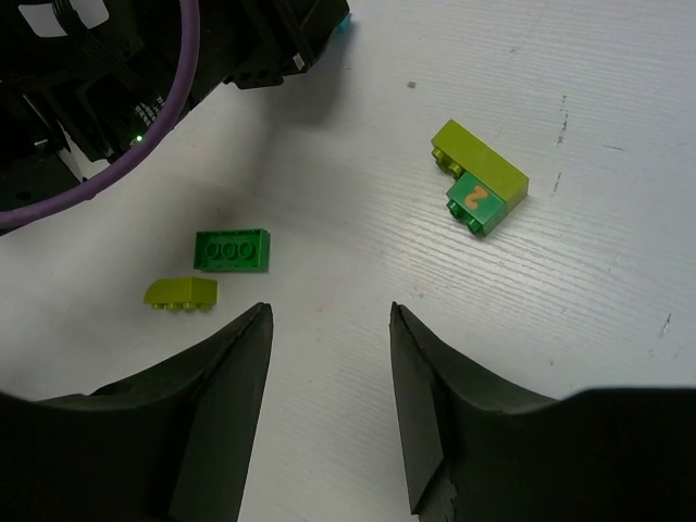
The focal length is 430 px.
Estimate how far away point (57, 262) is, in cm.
42.7
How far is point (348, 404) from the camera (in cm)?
30.0
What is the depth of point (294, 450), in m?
0.310
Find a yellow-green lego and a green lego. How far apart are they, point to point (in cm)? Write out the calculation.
Yellow-green lego: at (179, 293), depth ~ 32.7 cm
Green lego: at (225, 250), depth ~ 34.7 cm
Difference across the image ~ 4.5 cm
Depth difference = 34.7 - 32.7 = 2.0 cm
Straight-line distance = sqrt(difference across the image**2 + depth difference**2) = sqrt(4.5**2 + 2.0**2) = 4.9 cm
